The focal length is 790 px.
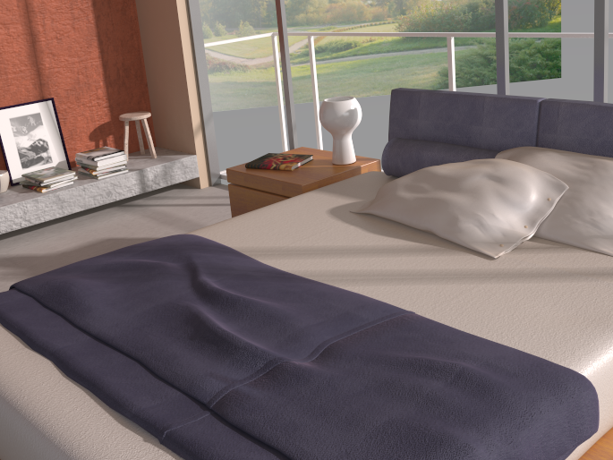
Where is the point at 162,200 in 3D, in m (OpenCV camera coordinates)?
(-1.08, -0.22, 5.91)

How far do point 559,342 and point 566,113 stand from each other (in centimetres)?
139

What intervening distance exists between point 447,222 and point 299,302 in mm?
755

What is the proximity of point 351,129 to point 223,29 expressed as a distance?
746 inches

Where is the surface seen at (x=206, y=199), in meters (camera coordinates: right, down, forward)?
(-0.74, -0.23, 5.82)

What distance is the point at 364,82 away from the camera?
22778 millimetres

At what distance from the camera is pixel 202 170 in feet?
19.9

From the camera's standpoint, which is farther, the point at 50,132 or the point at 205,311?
the point at 50,132

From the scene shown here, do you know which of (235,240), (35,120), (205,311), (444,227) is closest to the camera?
(205,311)

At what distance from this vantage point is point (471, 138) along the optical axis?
3.60 meters

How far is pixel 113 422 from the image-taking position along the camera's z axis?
77.4 inches

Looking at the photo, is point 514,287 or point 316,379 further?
point 514,287

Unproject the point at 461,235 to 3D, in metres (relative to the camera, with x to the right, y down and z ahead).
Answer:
(0.56, 0.02, 2.87)

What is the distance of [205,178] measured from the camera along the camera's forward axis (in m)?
6.11

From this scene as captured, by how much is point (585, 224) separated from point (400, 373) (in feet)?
3.77

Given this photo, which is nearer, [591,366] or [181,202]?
[591,366]

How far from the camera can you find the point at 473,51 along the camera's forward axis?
74.2ft

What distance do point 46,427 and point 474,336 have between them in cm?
115

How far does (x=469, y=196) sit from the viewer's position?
2.97m

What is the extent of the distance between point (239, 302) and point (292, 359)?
0.41 m

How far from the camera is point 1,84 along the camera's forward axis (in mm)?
5498

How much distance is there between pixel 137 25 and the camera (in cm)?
611

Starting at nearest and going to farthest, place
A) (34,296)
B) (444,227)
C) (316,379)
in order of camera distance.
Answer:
(316,379) < (34,296) < (444,227)
